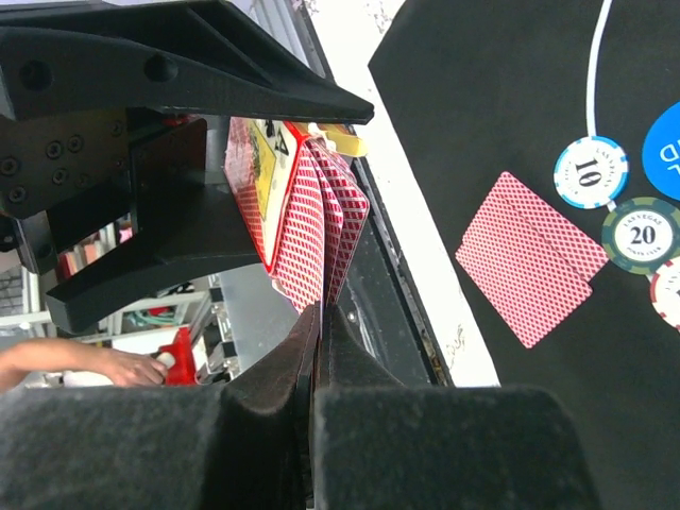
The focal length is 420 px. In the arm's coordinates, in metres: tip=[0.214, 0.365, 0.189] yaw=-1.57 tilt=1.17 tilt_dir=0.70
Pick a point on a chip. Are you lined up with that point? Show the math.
Chip: pixel (591, 169)
Where the gripper would land if lowered straight down: (580, 273)
Offset right in the picture ≈ 0.006 m
Offset up in the picture ≈ 0.060 m
Picture right, in the arm's axes = (cos(yaw), sin(yaw)) = (cos(-1.57), sin(-1.57)) = (0.001, -1.000)
Picture up, in the arm's axes = (-sin(yaw), cos(yaw)) = (1.000, 0.001)
Move = offset right × picture right + offset up × picture up = 0.006 × (0.001, -1.000) + 0.060 × (1.000, 0.001) = (0.060, -0.006) m
Goal = tip + move = (0.214, 0.365) + (0.060, -0.006) = (0.274, 0.359) m
Length of the move = √(0.060² + (-0.006)²) = 0.060 m
Lined up (within 0.02 m)? 0.060 ≥ 0.02, so no
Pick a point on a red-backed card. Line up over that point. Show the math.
Red-backed card: pixel (525, 278)
Where the gripper would land if lowered straight down: (580, 273)
Offset right in the picture ≈ -0.036 m
Offset up in the picture ≈ -0.007 m
Picture right, in the arm's axes = (cos(yaw), sin(yaw)) = (cos(-1.57), sin(-1.57)) = (0.001, -1.000)
Picture up, in the arm's axes = (-sin(yaw), cos(yaw)) = (1.000, 0.001)
Move = offset right × picture right + offset up × picture up = -0.036 × (0.001, -1.000) + (-0.007) × (1.000, 0.001) = (-0.007, 0.036) m
Goal = tip + move = (0.214, 0.365) + (-0.007, 0.036) = (0.207, 0.401) m
Length of the move = √((-0.007)² + 0.036²) = 0.037 m
Lined up before the move (within 0.02 m)? 0.037 ≥ 0.02, so no
